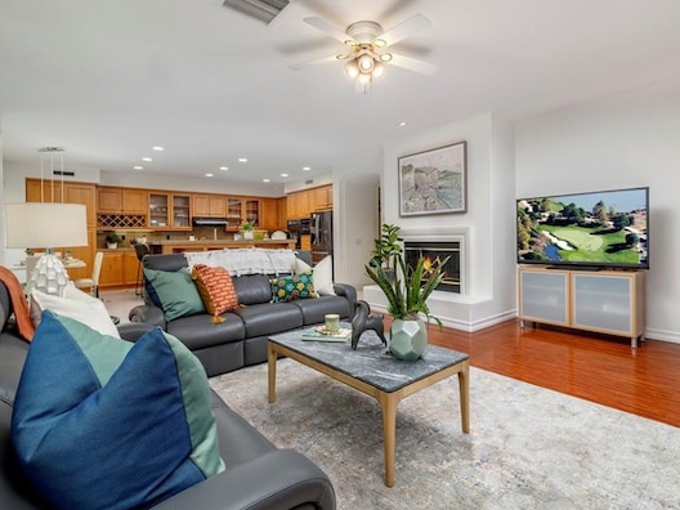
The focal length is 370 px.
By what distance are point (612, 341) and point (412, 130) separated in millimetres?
3457

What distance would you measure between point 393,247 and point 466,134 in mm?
1819

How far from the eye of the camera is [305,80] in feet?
11.1

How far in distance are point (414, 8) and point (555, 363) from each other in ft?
9.62

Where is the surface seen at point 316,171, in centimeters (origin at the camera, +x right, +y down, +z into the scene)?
(-49, -178, 795)

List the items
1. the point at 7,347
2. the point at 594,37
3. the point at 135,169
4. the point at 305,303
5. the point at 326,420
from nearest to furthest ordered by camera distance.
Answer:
1. the point at 7,347
2. the point at 326,420
3. the point at 594,37
4. the point at 305,303
5. the point at 135,169

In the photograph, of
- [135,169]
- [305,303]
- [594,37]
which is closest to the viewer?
[594,37]

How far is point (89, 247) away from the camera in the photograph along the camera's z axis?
7.41 m

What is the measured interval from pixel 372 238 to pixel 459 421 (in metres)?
6.04

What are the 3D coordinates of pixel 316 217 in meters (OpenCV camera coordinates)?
(-0.50, -0.83, 8.10)

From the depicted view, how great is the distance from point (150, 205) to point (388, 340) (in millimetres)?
7779

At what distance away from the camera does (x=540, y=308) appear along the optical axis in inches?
159

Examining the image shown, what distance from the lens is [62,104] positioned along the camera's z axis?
4070 millimetres

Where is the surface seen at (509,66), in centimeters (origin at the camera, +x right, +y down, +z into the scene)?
(146, -162, 308)

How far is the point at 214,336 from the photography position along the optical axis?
2.91 metres

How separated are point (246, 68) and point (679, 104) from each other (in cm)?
407

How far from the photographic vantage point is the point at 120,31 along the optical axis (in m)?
2.64

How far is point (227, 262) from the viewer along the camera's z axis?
12.1 feet

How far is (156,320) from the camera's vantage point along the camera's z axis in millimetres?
2846

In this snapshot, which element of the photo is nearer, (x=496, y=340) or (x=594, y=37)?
(x=594, y=37)

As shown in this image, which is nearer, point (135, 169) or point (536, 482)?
point (536, 482)

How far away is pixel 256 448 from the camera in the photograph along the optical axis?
1198mm
